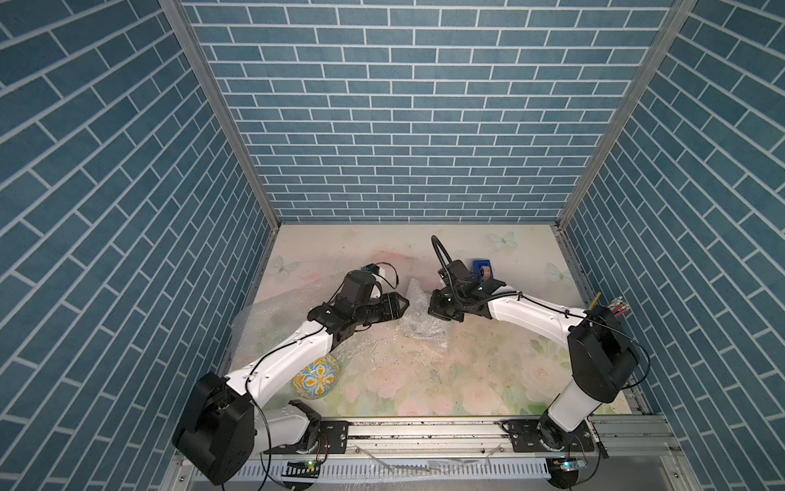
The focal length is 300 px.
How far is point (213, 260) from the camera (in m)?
0.869
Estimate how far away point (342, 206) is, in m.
1.217
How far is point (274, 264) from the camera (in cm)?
110.4
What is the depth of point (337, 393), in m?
0.824
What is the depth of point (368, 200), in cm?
118.2
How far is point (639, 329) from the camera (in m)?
0.862
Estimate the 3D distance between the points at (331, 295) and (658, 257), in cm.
95.0
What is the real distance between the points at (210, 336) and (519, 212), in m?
1.166
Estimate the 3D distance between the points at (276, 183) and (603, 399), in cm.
113.4
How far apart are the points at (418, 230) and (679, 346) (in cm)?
85.1
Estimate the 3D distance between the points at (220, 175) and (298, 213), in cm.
35.6
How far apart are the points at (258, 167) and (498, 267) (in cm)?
92.8
